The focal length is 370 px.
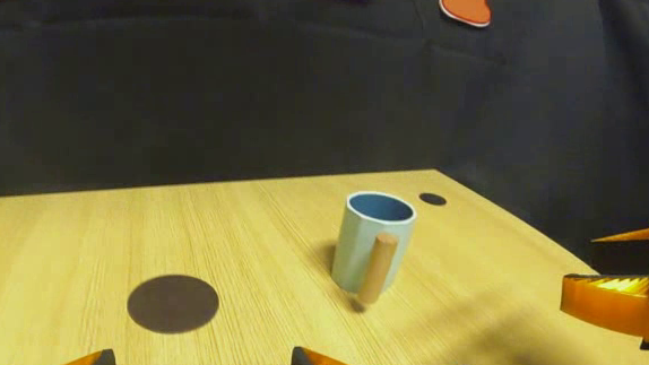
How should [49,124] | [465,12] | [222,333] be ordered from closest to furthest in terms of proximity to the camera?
[222,333] < [49,124] < [465,12]

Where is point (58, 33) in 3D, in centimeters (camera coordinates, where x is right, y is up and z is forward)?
(-32.3, 23.5, 33.9)

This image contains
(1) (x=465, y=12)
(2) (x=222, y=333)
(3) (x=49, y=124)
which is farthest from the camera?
(1) (x=465, y=12)

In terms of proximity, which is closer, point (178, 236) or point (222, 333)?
point (222, 333)

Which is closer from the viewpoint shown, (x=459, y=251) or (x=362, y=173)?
(x=459, y=251)

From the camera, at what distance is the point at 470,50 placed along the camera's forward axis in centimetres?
59.2

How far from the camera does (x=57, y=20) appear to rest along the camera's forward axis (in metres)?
0.329

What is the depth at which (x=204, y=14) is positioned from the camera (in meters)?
0.420

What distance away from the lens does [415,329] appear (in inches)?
12.12

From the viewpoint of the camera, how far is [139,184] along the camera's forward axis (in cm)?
50.0

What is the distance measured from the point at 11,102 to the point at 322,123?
0.481 metres

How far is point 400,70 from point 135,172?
488 millimetres

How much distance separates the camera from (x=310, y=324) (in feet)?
0.969

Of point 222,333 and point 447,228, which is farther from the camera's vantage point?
point 447,228

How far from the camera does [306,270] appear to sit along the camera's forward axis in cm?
37.5

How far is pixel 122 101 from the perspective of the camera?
42.8 centimetres

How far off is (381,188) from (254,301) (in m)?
0.371

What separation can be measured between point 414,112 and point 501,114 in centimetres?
18.3

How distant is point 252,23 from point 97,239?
388 mm

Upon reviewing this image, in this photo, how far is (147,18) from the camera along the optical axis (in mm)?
388

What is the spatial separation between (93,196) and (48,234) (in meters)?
0.125

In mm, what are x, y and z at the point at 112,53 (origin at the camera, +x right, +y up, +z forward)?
(-263, 202, 389)

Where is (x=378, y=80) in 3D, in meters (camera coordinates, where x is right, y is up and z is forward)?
(0.101, 0.193, 0.596)
